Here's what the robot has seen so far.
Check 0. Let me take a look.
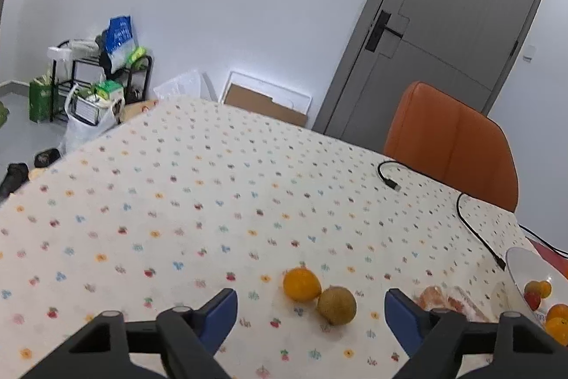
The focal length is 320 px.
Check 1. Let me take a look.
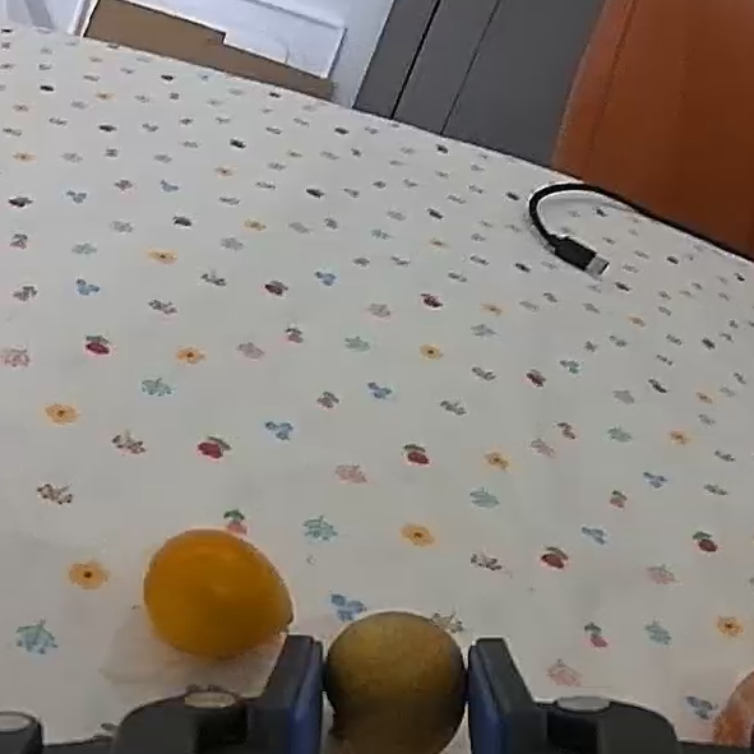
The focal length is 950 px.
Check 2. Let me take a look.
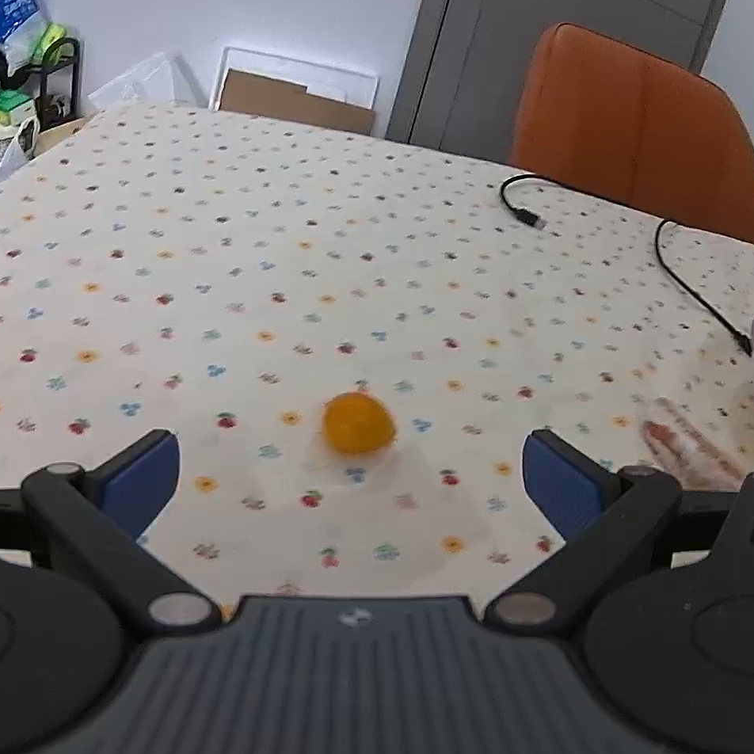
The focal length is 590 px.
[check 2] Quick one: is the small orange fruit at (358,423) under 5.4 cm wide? Yes
